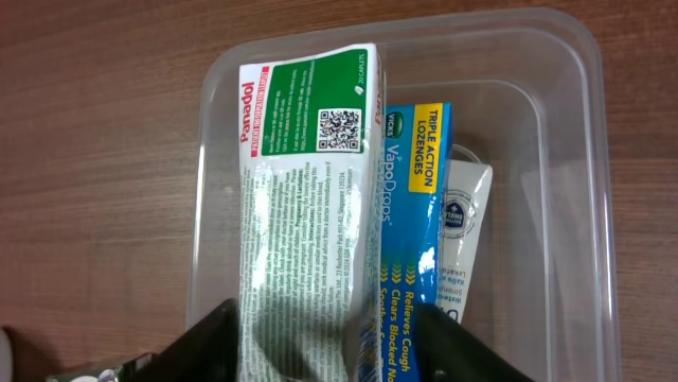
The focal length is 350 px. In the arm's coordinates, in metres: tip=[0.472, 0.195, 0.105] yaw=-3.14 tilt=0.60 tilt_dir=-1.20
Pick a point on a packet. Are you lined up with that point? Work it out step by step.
Packet: pixel (311, 109)
Spot straight below the gripper: (337, 313)
Error right in the picture ~ -0.009 m
Error up in the picture ~ 0.061 m
Picture right, in the arm's axes = (cos(yaw), sin(yaw)) = (cos(-3.14), sin(-3.14)) = (-1.000, -0.002)
Picture up, in the arm's axes = (-sin(yaw), cos(yaw)) = (0.002, -1.000)
Move = error right * picture right + error up * picture up = -0.009 * (-1.000, -0.002) + 0.061 * (0.002, -1.000) = (0.009, -0.061) m
New position = tip + move = (0.472, 0.195) + (0.009, -0.061) = (0.481, 0.134) m
Length of the move = sqrt(0.009**2 + (-0.061)**2) = 0.062 m
Lined up (within 0.02 m)? 0.062 >= 0.02, so no
